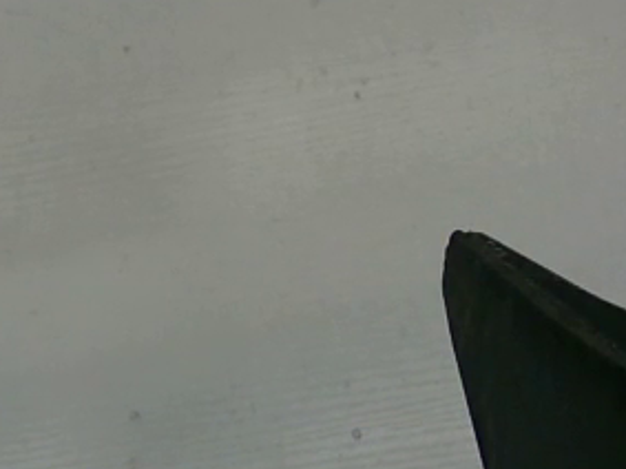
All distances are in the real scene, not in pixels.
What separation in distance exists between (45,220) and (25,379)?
0.07 metres

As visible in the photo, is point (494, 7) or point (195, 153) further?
point (494, 7)

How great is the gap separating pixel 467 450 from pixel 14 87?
9.59 inches

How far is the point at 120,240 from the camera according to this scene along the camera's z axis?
1.163 ft

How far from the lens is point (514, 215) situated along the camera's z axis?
387 mm

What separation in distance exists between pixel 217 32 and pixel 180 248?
0.09 m

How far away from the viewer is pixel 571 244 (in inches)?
15.40

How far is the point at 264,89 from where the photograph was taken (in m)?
0.37

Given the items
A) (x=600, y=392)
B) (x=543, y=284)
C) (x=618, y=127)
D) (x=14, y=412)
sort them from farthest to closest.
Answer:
(x=618, y=127) → (x=14, y=412) → (x=543, y=284) → (x=600, y=392)

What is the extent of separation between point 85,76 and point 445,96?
156 millimetres

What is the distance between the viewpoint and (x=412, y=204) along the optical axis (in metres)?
0.38

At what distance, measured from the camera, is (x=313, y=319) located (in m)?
0.37

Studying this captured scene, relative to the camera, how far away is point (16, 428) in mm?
346

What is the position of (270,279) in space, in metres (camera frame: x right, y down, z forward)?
(-0.018, 0.018, 0.366)

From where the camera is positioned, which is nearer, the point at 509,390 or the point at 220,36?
the point at 509,390

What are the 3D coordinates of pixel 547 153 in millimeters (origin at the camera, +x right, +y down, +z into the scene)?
(102, -36, 390)

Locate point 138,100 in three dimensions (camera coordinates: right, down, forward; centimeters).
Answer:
(-7.4, -5.6, 35.6)

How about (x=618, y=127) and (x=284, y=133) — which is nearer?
(x=284, y=133)

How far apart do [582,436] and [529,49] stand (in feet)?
1.03

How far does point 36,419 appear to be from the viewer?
1.140 ft

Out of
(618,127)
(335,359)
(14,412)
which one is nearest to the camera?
(14,412)

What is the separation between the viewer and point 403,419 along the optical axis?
0.38 metres

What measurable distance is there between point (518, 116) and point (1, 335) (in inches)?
9.43
